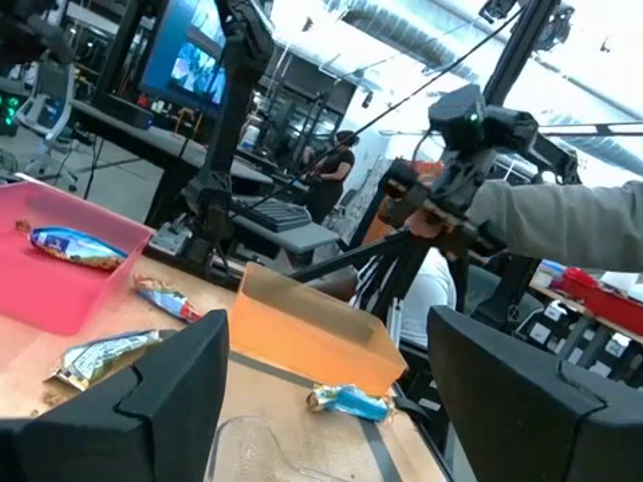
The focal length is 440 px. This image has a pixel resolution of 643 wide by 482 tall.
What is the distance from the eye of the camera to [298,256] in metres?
1.106

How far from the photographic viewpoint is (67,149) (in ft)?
11.406

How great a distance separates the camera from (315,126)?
14.764 feet

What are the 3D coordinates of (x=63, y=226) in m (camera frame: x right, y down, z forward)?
(-0.383, -0.021, 0.612)

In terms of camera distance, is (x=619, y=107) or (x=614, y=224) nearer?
(x=614, y=224)

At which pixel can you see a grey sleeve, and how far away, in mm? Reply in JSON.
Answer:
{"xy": [603, 221], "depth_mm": 512}

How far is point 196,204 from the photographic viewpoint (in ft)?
2.352

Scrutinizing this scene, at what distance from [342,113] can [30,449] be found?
4.902 meters

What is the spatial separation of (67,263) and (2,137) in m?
4.167

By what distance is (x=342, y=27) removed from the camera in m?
4.575

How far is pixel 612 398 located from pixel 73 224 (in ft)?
2.261

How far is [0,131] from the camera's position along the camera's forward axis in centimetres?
370.0

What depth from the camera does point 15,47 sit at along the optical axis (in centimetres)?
46.4

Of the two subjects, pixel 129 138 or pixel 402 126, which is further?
pixel 402 126

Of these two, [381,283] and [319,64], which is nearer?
[381,283]

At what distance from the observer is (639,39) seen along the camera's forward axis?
3.578 metres

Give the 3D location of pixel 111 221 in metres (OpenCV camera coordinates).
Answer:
(-0.317, -0.029, 0.630)

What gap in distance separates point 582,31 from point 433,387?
4.042 m
